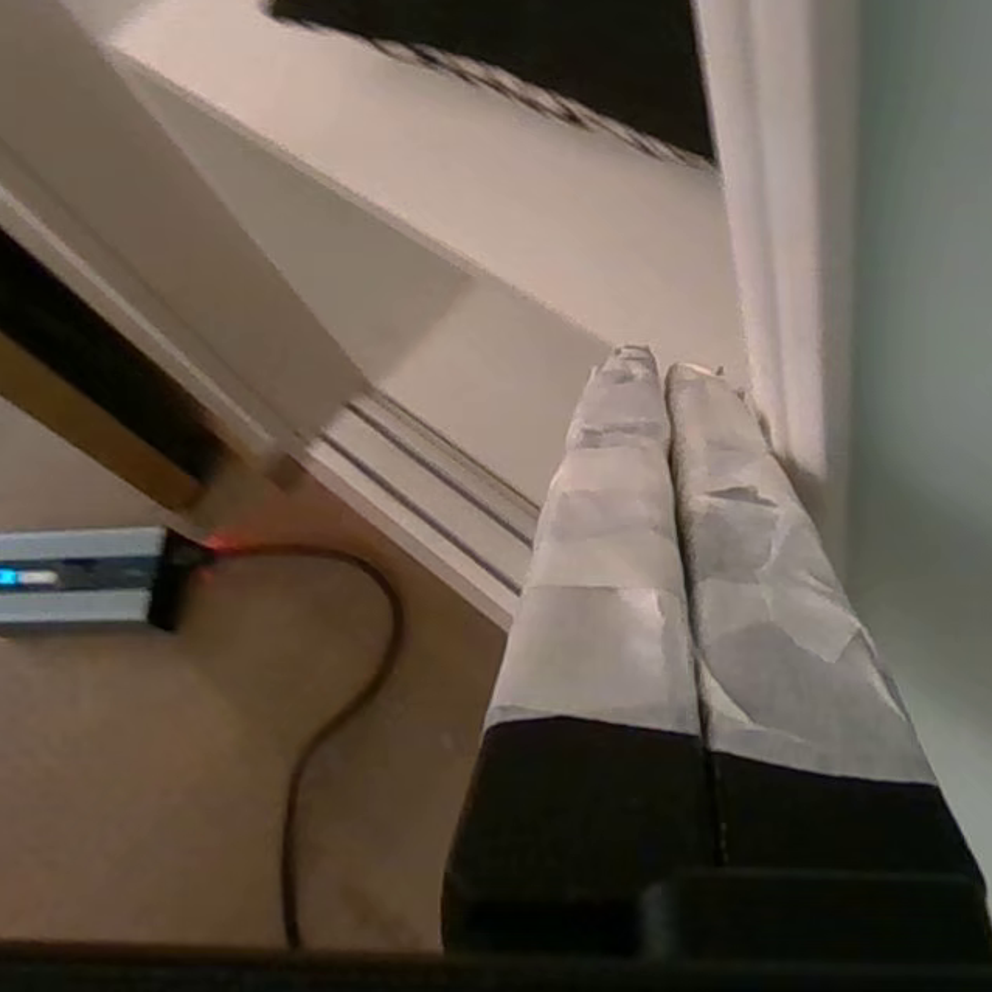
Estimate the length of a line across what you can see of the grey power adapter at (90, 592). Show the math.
Real size ≈ 11.0 cm
Opposite edges: (88, 530), (92, 631)
Size in the image = √((92 - 88)² + (631 - 530)²) = 101 px
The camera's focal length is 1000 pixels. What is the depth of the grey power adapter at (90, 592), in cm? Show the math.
Distance from the camera = focal length × real size / size in the image = 1000 × 11.0 / 101 = 108.9 cm
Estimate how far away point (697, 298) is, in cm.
44.6
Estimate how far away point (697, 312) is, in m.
0.443
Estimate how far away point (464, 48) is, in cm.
46.9
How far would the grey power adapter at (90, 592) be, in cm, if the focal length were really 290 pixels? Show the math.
Distance from the camera = focal length × real size / size in the image = 290 × 11.0 / 101 = 31.6 cm
